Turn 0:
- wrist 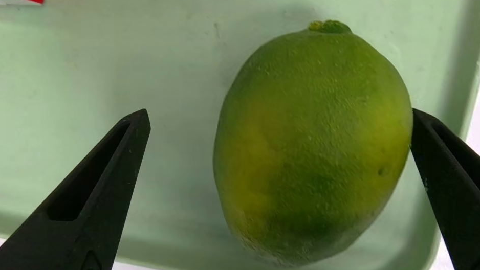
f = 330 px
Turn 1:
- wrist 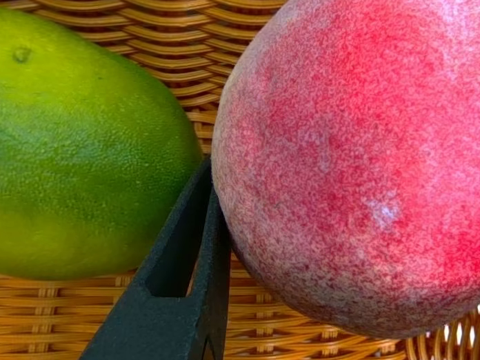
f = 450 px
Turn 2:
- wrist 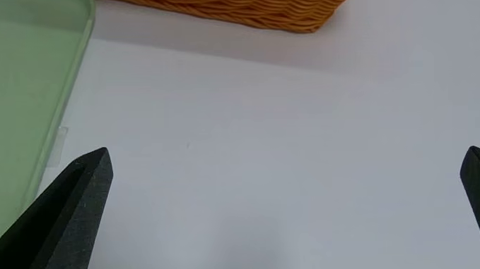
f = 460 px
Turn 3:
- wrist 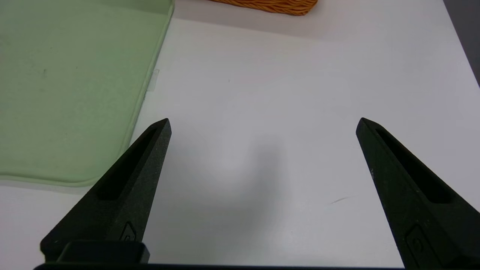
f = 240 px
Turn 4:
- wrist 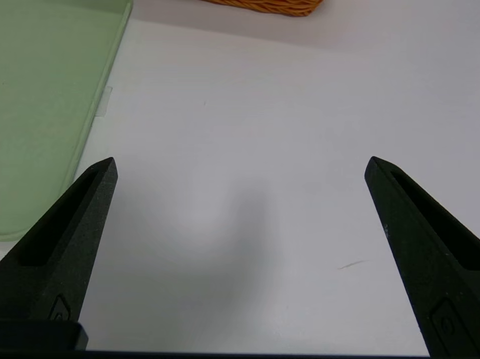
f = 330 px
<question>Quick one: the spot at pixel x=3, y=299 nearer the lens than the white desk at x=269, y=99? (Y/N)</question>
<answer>Y</answer>
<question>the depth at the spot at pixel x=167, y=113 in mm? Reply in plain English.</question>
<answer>The camera is 256 millimeters from the spot at pixel x=167, y=113.</answer>
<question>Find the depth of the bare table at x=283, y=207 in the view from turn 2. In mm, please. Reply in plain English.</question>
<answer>About 283 millimeters.</answer>
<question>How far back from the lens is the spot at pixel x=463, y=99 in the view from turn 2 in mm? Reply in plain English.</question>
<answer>368 millimeters.</answer>
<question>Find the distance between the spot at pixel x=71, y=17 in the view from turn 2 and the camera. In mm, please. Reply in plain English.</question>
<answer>About 352 millimeters.</answer>
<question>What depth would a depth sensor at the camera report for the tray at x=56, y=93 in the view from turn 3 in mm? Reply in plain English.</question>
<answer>237 millimeters.</answer>
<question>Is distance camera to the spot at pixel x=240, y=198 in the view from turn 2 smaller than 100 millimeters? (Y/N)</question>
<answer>N</answer>
